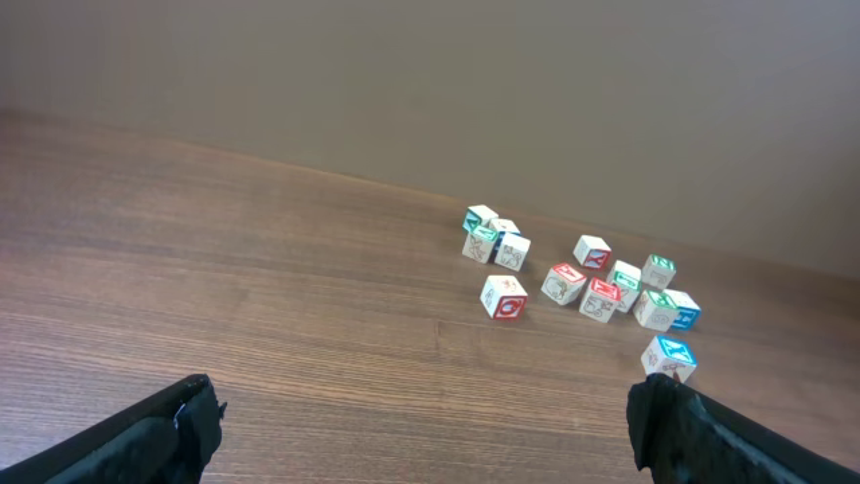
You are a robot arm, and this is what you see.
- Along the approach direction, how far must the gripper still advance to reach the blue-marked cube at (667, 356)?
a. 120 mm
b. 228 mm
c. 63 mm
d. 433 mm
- b
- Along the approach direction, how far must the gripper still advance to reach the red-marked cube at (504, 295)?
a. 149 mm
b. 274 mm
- b
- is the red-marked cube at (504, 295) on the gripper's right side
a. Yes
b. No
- a
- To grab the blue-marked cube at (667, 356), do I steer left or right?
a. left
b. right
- b
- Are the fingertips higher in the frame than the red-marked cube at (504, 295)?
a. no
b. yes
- a
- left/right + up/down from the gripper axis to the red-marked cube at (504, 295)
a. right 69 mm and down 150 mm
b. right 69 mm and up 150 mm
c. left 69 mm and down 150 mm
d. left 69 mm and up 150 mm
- a
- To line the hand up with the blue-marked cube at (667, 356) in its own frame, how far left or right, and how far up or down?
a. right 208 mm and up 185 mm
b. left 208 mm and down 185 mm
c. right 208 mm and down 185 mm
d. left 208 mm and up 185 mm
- c
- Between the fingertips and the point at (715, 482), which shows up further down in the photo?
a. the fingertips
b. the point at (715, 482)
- b
